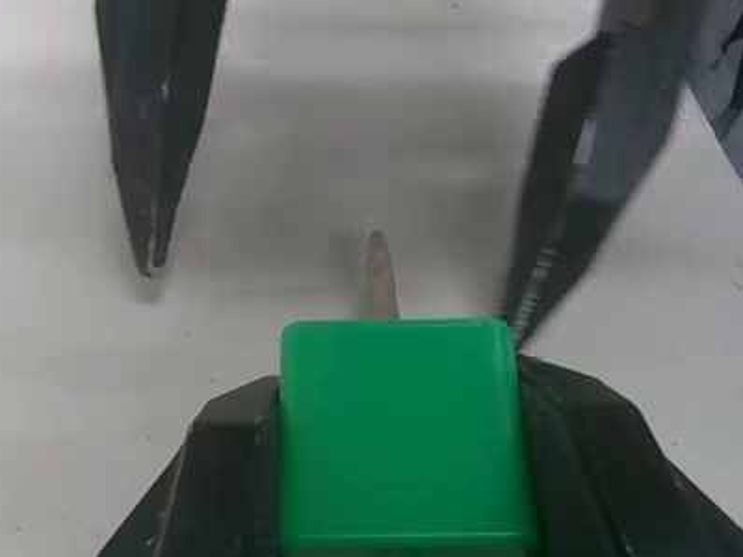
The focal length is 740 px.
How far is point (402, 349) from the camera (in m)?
0.09
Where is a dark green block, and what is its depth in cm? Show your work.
Location: (404, 459)
Endpoints: (283, 546), (535, 543)
Span in pixels = sqrt((535 - 283)^2 + (546 - 543)^2) = 252 px
Real span ≈ 2.6 cm
Depth = focal length * real span / span in pixels = 740 * 2.6 / 252 = 7.6 cm
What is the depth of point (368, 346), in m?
0.09
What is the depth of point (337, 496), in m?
0.08
